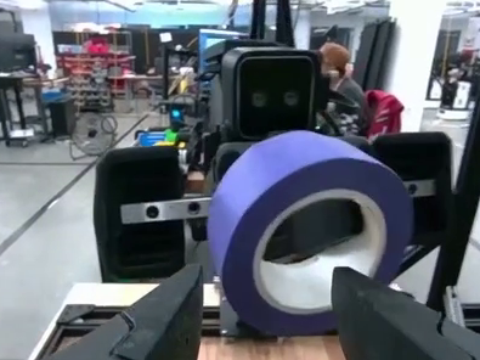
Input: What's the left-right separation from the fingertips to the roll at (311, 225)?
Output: Right by 0.017 metres
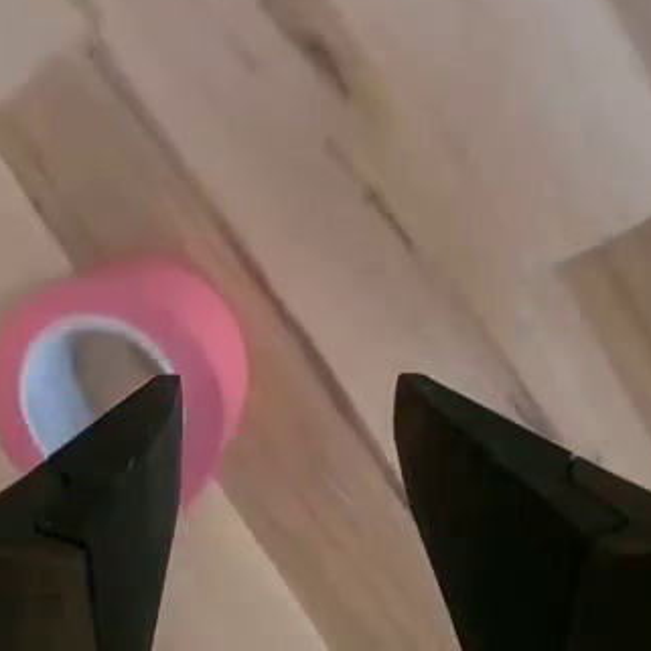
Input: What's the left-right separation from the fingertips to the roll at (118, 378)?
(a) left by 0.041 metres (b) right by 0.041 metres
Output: a
